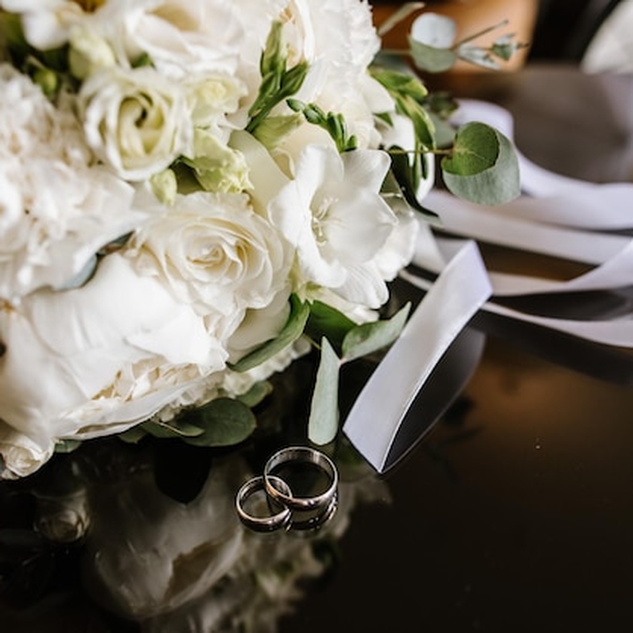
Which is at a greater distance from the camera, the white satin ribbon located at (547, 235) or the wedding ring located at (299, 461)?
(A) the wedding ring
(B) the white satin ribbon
B
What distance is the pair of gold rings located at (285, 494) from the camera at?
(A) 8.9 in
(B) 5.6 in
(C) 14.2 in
C
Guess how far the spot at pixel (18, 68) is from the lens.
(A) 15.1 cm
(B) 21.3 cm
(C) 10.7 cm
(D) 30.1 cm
D
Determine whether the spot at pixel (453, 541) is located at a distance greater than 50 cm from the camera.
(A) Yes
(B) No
B
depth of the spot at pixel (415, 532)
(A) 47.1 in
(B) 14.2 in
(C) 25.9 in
B
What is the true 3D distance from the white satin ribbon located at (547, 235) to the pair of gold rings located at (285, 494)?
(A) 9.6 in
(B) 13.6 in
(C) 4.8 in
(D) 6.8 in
D
